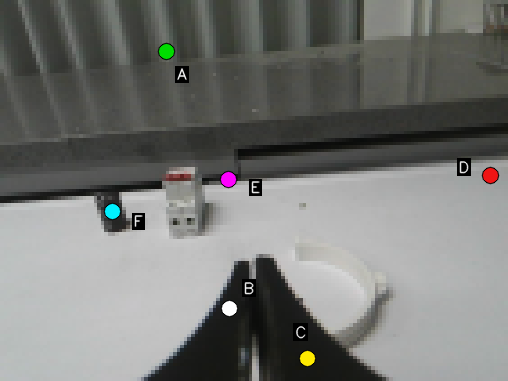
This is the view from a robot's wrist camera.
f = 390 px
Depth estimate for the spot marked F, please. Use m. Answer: 0.482
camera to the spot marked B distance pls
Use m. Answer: 0.084
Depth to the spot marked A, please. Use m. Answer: 1.015
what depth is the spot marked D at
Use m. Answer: 0.526
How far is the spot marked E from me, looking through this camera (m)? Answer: 0.592
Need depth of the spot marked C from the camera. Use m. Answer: 0.066
